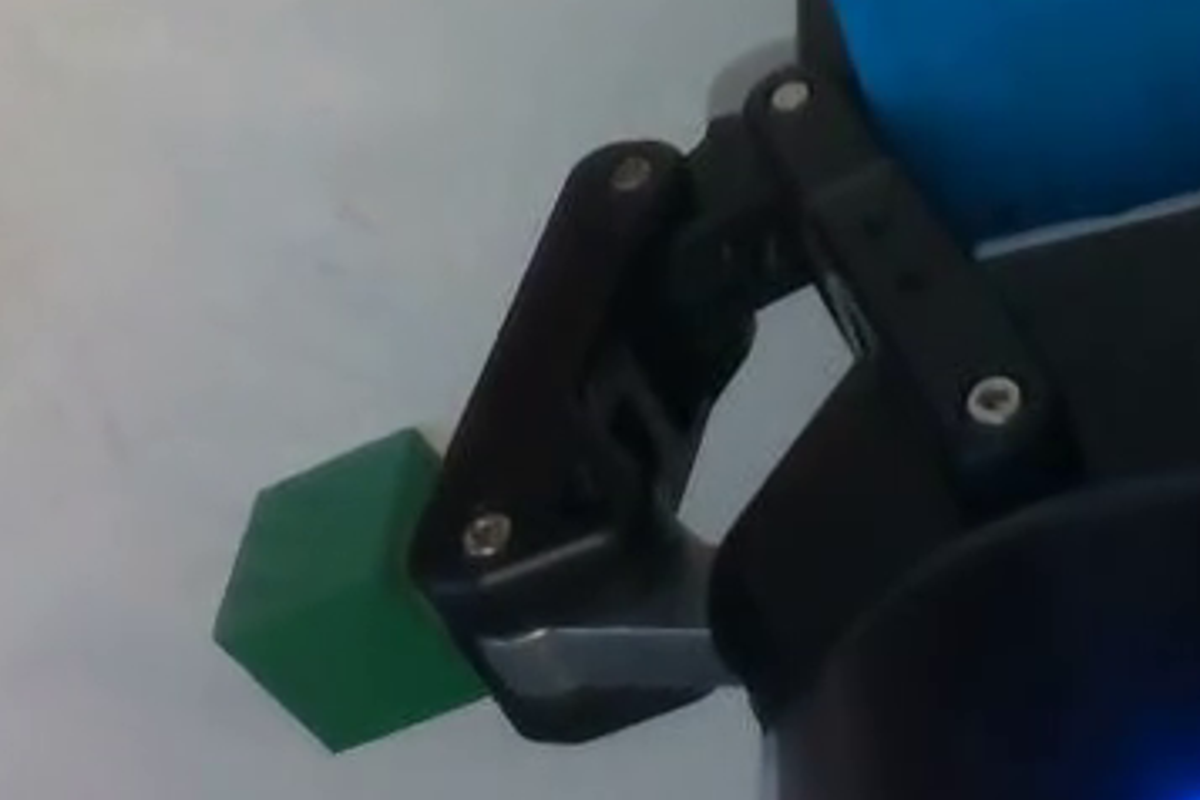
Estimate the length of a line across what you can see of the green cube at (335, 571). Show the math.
Physical size ~ 6.8 cm
Edge pixels: (300, 474), (393, 730)
Size in pixels = sqrt((393 - 300)**2 + (730 - 474)**2) = 272 px
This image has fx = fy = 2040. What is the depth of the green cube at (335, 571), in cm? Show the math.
Distance from the camera = focal length * physical size / size in pixels = 2040 * 6.8 / 272 = 51.0 cm
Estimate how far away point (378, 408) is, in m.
0.510
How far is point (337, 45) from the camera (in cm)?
44.7
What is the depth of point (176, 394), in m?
0.508
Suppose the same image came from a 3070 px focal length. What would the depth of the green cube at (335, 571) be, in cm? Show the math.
Distance from the camera = focal length * physical size / size in pixels = 3070 * 6.8 / 272 = 76.8 cm
